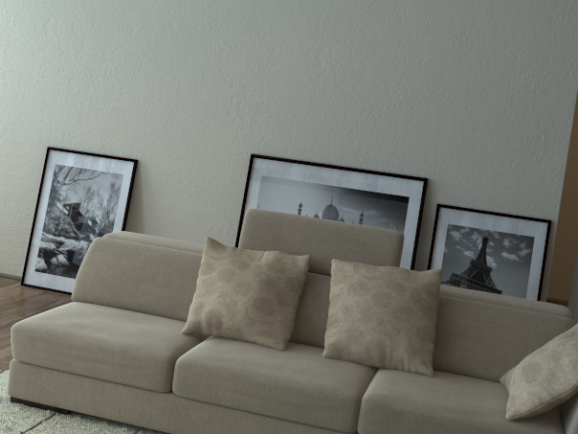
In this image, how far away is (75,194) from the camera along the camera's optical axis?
5.96 meters

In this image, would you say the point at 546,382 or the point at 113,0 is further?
the point at 113,0

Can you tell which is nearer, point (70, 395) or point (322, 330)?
point (70, 395)

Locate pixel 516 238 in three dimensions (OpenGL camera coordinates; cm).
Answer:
(140, -13, -526)

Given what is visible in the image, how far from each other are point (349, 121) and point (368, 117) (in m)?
0.13

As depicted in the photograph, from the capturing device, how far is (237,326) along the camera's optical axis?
12.5 ft

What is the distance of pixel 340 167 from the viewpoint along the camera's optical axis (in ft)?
18.1

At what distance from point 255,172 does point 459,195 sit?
4.39 feet

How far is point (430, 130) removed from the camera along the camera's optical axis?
17.6 feet

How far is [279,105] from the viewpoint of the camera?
5603 mm

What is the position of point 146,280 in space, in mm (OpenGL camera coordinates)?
(-693, -307, -4150)

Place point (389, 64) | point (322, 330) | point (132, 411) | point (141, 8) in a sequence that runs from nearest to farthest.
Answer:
1. point (132, 411)
2. point (322, 330)
3. point (389, 64)
4. point (141, 8)

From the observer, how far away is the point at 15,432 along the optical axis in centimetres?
346

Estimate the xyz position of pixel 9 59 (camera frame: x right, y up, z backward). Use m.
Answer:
(-2.02, 1.13, -6.07)

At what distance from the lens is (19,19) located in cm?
603

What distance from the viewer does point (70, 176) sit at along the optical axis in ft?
19.6

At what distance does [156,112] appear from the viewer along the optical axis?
5826 mm

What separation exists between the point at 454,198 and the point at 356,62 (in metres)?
1.07

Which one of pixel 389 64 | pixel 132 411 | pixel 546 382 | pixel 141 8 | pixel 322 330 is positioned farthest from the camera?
pixel 141 8

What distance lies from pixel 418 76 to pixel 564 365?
2.56 metres

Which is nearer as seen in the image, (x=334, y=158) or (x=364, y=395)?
(x=364, y=395)

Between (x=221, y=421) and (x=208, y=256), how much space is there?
84cm

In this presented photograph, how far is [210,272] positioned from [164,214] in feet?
6.51
